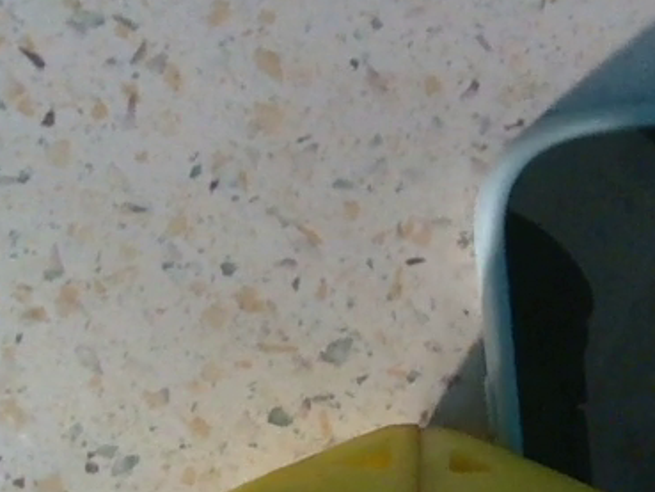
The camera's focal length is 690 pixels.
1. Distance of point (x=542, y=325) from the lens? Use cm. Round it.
9 cm
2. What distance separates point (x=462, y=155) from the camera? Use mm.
89 mm
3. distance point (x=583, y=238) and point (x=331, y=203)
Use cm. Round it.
3 cm
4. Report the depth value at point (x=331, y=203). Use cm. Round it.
9 cm
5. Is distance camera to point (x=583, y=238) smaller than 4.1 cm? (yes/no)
no
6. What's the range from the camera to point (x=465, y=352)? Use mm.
93 mm
